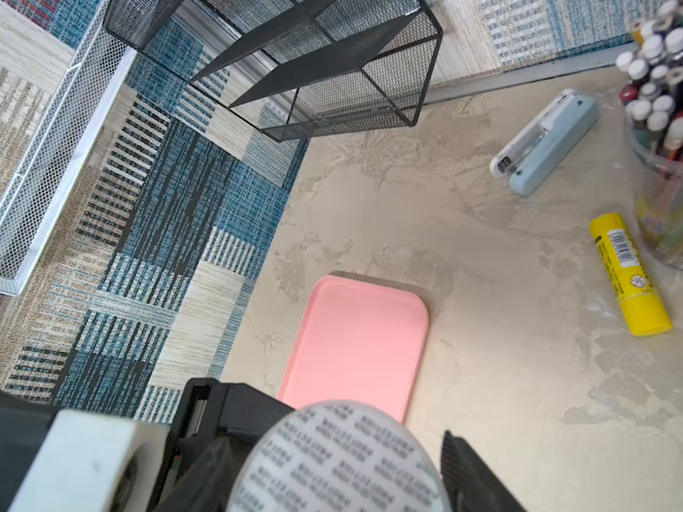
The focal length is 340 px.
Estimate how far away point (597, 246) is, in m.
0.316
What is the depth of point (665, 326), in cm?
25.7
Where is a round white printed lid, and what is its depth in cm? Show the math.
Position in the image: (336, 498)
Edge pixels: (233, 486), (444, 486)
Size in pixels = 444 − 233 = 211 px
Physical size ≈ 4.4 cm
Distance = focal length × physical size / size in pixels = 340 × 4.4 / 211 = 7.1 cm
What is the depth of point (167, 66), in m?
0.603
